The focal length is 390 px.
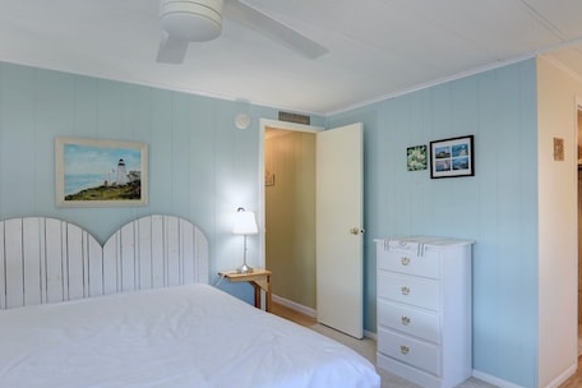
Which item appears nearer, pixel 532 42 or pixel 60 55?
pixel 532 42

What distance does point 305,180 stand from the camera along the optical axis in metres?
4.82

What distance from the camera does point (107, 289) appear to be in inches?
125

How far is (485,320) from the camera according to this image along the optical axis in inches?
109

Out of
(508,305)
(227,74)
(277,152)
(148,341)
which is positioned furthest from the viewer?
(277,152)

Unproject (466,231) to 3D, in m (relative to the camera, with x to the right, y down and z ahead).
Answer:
(1.40, 0.30, 2.91)

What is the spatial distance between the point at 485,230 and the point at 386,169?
3.82ft

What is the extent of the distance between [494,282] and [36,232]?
10.9ft

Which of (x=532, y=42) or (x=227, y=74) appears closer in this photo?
(x=532, y=42)

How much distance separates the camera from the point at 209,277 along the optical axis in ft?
11.9

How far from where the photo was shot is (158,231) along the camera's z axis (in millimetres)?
3368

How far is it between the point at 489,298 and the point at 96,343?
100 inches

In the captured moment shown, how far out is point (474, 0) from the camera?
6.17ft

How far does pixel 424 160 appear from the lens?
128 inches

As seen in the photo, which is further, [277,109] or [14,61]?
[277,109]

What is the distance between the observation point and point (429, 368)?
8.79 ft

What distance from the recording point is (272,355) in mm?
1673

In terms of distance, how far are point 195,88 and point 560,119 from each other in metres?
3.00

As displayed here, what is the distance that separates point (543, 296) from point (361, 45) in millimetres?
2102

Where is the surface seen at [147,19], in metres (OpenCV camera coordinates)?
(-0.79, -0.97, 2.26)

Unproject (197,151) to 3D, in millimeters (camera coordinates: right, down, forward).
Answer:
(-836, -387, 3641)

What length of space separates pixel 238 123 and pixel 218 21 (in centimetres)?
244

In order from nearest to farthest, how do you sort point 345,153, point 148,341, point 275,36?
point 275,36 < point 148,341 < point 345,153
